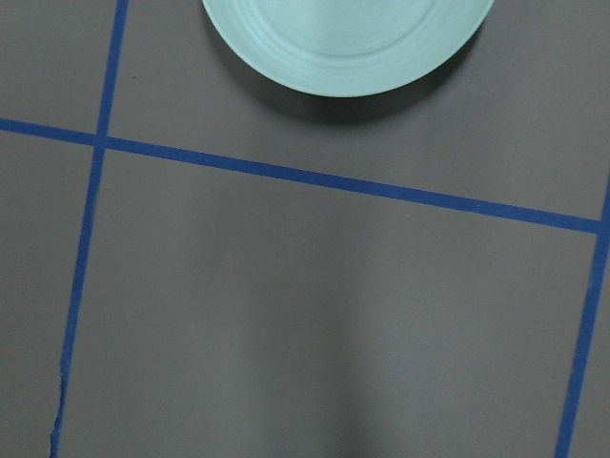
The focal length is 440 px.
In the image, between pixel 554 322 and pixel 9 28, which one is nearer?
pixel 554 322

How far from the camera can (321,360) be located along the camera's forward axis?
0.36 metres

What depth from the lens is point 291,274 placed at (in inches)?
14.09

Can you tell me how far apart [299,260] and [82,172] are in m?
0.20

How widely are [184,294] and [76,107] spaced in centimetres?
18.8

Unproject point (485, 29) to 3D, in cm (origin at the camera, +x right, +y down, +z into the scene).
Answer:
(13.6, -15.0, 33.2)

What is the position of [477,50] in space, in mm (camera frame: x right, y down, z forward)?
(131, -134, 333)

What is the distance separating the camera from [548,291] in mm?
330

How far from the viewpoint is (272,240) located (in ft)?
1.18

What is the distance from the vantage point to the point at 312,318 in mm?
356

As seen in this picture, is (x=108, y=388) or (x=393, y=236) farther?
(x=108, y=388)

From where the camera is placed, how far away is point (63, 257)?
1.263 ft

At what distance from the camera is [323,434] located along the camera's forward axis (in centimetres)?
35.7

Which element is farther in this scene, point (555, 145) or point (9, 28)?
point (9, 28)

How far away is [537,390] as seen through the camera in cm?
33.3

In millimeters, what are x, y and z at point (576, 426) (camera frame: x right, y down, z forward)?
(204, 150, 329)

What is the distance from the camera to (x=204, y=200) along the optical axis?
0.37 m

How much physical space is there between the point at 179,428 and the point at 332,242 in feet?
0.68

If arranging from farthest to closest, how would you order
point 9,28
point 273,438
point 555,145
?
point 9,28 > point 273,438 > point 555,145

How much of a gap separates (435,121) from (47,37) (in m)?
0.34

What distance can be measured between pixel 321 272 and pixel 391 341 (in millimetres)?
77

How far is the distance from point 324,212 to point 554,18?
22.4 centimetres

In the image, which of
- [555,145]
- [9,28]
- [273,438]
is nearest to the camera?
[555,145]
